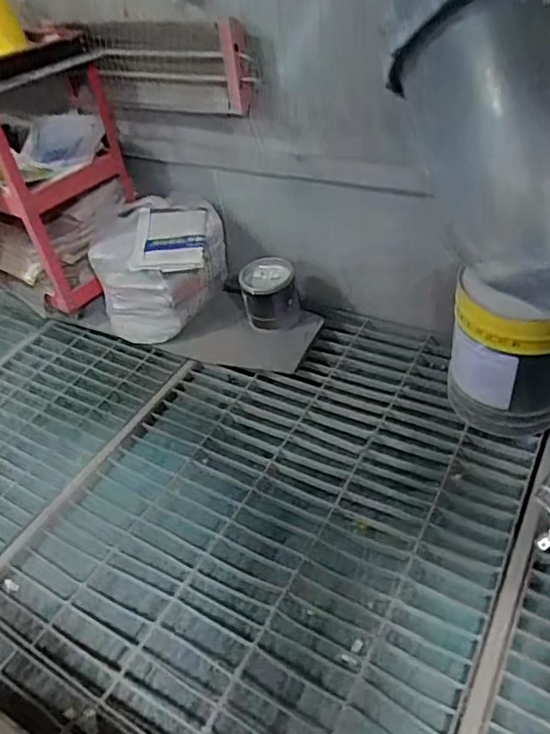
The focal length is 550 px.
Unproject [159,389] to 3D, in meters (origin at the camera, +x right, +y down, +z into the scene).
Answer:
(-0.302, 0.059, 1.428)

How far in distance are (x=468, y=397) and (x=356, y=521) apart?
0.365 meters

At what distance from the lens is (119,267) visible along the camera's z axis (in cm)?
138.6

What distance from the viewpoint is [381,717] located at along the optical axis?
885 mm

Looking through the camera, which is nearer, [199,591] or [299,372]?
[199,591]

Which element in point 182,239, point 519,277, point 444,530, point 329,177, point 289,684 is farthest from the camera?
point 182,239

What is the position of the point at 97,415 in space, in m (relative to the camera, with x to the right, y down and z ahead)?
(-0.452, 0.124, 1.394)

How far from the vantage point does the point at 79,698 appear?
961 mm

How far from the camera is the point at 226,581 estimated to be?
3.579 ft

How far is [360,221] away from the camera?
136.6cm

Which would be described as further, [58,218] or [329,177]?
[58,218]

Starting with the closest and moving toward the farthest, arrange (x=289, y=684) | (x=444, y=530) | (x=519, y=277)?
(x=519, y=277) → (x=289, y=684) → (x=444, y=530)

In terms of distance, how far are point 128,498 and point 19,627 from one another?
1.024 feet

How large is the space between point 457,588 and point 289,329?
0.770 meters

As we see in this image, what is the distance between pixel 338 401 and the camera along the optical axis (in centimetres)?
137.7

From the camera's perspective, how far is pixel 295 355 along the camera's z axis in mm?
1502

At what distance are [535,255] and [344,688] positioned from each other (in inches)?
37.78

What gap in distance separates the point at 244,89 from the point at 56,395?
0.892m

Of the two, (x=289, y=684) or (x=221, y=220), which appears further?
(x=221, y=220)

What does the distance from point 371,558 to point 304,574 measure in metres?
0.138

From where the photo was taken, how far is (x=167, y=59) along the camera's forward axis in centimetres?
120.8

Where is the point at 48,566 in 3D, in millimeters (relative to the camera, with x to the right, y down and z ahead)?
(-463, 408, 1118)

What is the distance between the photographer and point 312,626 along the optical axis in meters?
1.016
